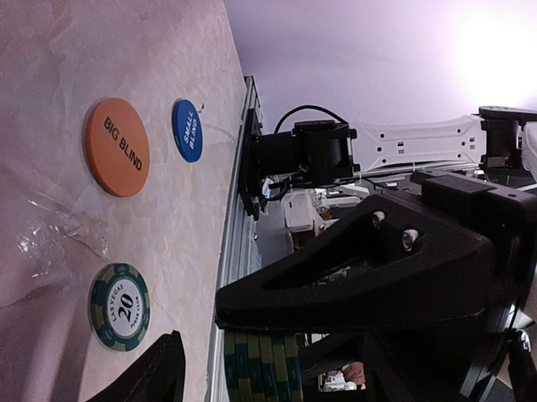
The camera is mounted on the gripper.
What's the left-right separation from the fingertips to the orange disc at <116, 137> (metres)? Round it.
left: 0.07 m

How much should the end effector move right or left, up or down, and forward or back to get to the blue disc at <185, 119> (metres)? Round it.
left: 0.06 m, then up: 0.05 m, then forward: 0.15 m

left/right distance from the fingertips to the green chip at <120, 311>
In metres, please. Round it.
left: 0.07 m

Vertical misalignment, gripper frame, to the orange disc at <116, 137>: how much and which way (metres)? Round it.
up: 0.06 m

Project the fingertip-to-orange disc at <116, 137> vector onto the approach axis: how long is it (metres)? Round it.
~0.06 m

